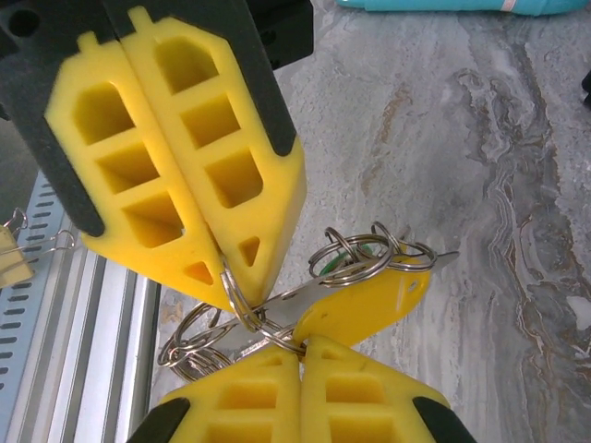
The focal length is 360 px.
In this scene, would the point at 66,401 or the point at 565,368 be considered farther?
the point at 66,401

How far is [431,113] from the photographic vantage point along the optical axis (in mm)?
315

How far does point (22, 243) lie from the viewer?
0.315 m

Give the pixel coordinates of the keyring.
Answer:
(242, 305)

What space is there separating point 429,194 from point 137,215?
0.809 feet

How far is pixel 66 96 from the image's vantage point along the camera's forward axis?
0.071m

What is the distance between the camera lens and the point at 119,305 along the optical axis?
0.913 ft

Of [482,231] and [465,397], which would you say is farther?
[482,231]

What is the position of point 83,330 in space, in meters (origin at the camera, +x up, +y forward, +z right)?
(-0.083, 0.273, -0.163)

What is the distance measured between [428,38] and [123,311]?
14.73 inches

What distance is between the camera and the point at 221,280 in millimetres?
80

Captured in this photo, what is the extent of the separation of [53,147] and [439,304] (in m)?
0.237

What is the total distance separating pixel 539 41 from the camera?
334 millimetres

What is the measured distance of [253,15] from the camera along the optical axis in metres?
0.110

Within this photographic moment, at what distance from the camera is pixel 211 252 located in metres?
0.078

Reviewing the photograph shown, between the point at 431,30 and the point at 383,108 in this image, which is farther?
the point at 431,30

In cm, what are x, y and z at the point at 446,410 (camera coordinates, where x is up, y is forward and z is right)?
(-3.1, 5.9, 2.5)

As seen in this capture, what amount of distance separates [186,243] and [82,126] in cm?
3.2
